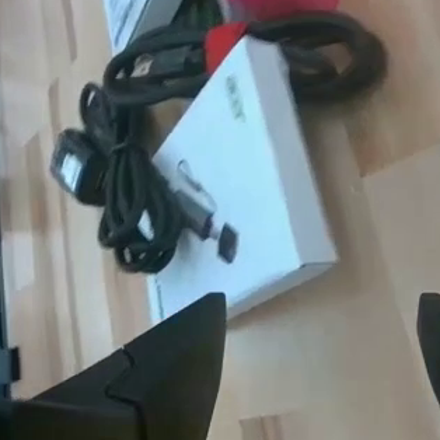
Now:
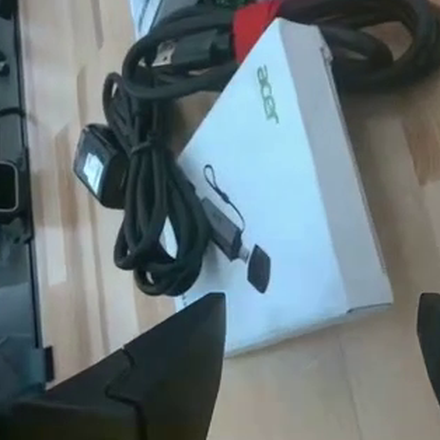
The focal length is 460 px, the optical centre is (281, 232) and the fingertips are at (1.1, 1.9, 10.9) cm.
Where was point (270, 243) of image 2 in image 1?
[238, 221]
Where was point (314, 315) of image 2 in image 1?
[272, 276]
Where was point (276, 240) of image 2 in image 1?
[244, 218]
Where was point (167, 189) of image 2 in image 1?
[145, 183]
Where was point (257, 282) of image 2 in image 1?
[225, 255]
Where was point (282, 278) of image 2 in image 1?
[247, 249]
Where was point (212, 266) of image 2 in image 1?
[185, 247]
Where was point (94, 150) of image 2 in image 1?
[71, 152]
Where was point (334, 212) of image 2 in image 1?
[290, 193]
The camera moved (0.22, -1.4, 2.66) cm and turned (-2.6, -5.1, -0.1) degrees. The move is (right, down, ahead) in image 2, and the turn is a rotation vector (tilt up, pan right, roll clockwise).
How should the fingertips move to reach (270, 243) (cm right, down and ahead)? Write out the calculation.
In image 1: (238, 221)
Lens distortion: small
With the camera's turn undone = (238, 221) rotated by (2.6, 5.1, 0.1) degrees = (279, 200)
Parallax in y = 200 - 243 = -43 px
Pixels from centre = 200 - 232 = -32 px
Depth = (focal length * move down - pixels from centre * move ahead) / parallax = (460 * (-1.4) - (-32) * 2.66) / (-43) = (-644 - (-85.12)) / (-43) = -558.88 / (-43) = 13.0 cm
Right of the camera = (x - centre x) * depth / focal length = (270 - 281) * 13.0 / 460 = -0.3 cm
Down from the camera = (y - centre y) * depth / focal length = (243 - 232) * 13.0 / 460 = 0.3 cm
Offset = (right, down, depth) - fingertips = (-0.3, 0.3, 13.0) - (1.1, 1.9, 10.9) = (-1.4, -1.6, 2.1) cm
Between the fingers? no
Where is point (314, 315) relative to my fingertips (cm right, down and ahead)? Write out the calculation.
In image 1: (272, 276)
Lens distortion: small
With the camera's turn undone = (272, 276) rotated by (2.6, 5.1, 0.1) degrees = (313, 255)
Parallax in y = 255 - 315 = -60 px
Pixels from centre = 255 - 232 = 23 px
Depth = (focal length * move down - pixels from centre * move ahead) / parallax = (460 * (-1.4) - 23 * 2.66) / (-60) = (-644 - 61.18) / (-60) = -705.18 / (-60) = 11.8 cm
Right of the camera = (x - centre x) * depth / focal length = (314 - 281) * 11.8 / 460 = 0.8 cm
Down from the camera = (y - centre y) * depth / focal length = (315 - 232) * 11.8 / 460 = 2.1 cm
Offset = (right, down, depth) - fingertips = (0.8, 2.1, 11.8) - (1.1, 1.9, 10.9) = (-0.3, 0.2, 0.9) cm
Between the fingers? maybe
